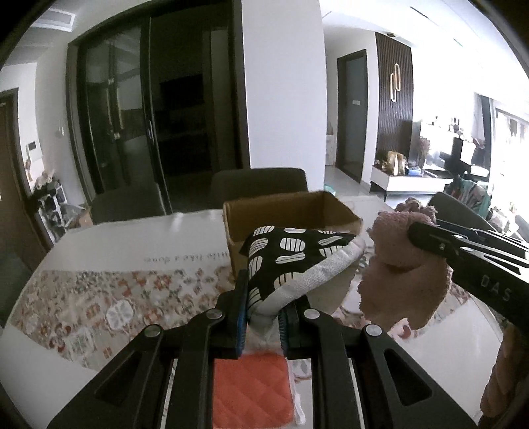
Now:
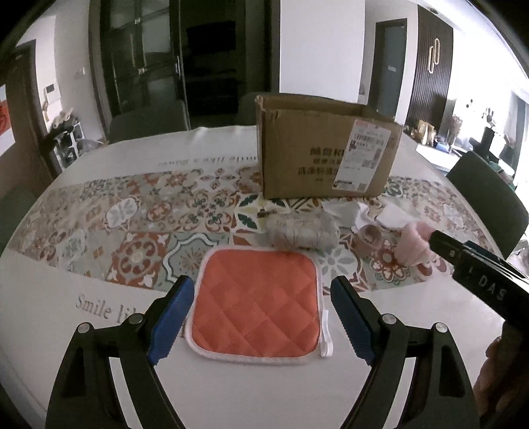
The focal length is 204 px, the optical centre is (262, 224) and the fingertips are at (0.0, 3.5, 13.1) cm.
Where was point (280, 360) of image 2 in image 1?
out of view
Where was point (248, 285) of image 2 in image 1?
[235, 381]
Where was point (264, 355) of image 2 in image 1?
[255, 427]
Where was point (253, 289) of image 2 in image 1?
[240, 384]
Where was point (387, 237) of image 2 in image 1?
[351, 321]
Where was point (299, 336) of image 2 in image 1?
[278, 413]
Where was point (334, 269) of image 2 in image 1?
[304, 361]
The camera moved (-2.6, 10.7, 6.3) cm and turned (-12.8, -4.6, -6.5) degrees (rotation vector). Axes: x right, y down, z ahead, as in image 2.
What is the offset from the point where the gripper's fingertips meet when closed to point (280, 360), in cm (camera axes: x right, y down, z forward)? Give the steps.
In image 1: out of view, so can't triangulate
Depth ≈ 16.8 cm
Right of the camera ≈ 1.8 cm
Down from the camera ≈ 13.4 cm
From the fingertips = (right, down, depth) − fingertips = (1.8, 13.4, 16.8) − (0.0, 3.5, 13.1) = (1.8, 9.9, 3.7) cm
Would closing now pinch that exact spot? no
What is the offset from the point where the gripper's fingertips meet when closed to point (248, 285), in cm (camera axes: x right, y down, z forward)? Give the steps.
In image 1: (235, 381)
Lens distortion: too large to triangulate
Depth ≈ 22.9 cm
Right of the camera ≈ -1.6 cm
Down from the camera ≈ 7.1 cm
From the fingertips = (right, down, depth) − fingertips = (-1.6, 7.1, 22.9) − (0.0, 3.5, 13.1) = (-1.6, 3.6, 9.8) cm
Would closing now pinch that exact spot? no
